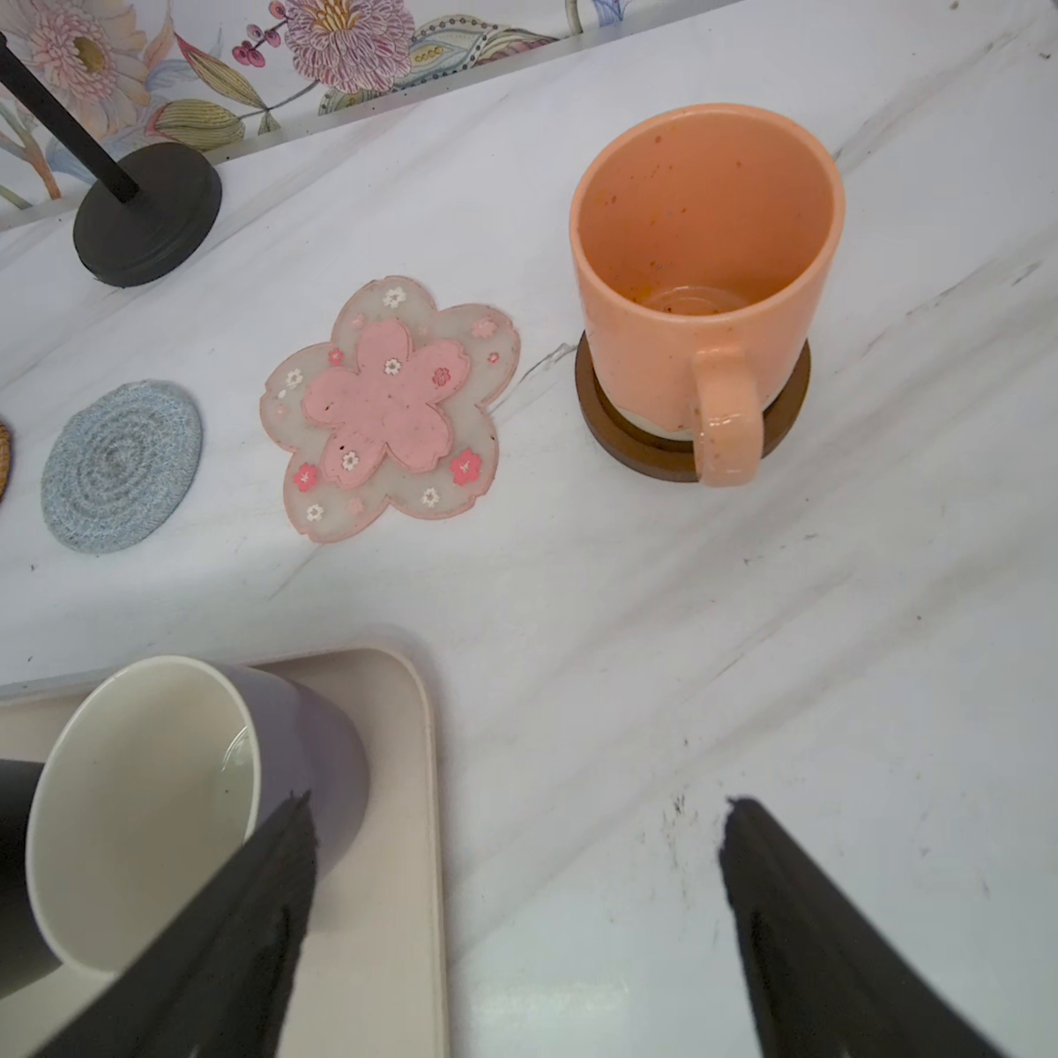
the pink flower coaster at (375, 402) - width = 14.4 cm
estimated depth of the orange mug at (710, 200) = 24.3 cm
